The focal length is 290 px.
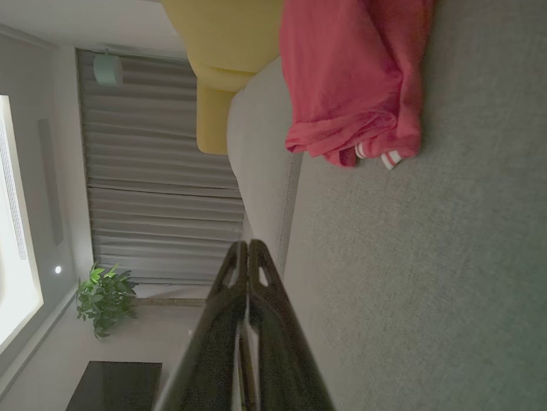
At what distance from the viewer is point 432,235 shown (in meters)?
0.159

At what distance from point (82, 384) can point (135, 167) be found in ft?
7.905

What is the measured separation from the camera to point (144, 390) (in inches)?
91.96

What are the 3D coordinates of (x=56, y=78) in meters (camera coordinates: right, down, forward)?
(-2.405, -1.420, 3.061)

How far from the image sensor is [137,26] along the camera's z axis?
2.015m

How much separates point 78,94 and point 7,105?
2.918 feet

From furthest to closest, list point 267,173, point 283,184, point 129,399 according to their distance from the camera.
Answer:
1. point 129,399
2. point 267,173
3. point 283,184

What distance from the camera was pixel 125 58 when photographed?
3.190m

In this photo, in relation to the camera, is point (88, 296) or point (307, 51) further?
point (88, 296)

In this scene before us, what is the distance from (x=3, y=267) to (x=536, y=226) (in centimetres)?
364.7

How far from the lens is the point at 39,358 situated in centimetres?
254.8

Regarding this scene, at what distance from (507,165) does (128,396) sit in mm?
3008

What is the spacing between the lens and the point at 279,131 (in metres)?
0.640

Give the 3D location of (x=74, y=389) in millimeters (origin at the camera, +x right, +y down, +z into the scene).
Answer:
(-1784, 1651, 2305)

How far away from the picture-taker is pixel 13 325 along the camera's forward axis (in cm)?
254.4

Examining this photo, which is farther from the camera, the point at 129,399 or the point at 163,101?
the point at 163,101

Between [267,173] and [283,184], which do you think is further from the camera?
[267,173]

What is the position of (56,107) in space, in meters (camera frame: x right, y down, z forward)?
(-2.467, -1.130, 3.138)

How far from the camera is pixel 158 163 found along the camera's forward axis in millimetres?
3567

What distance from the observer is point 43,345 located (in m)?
2.706

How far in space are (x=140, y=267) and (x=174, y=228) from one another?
2.594ft

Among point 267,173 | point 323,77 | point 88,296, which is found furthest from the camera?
point 88,296

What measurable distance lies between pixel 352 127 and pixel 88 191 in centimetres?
409.0
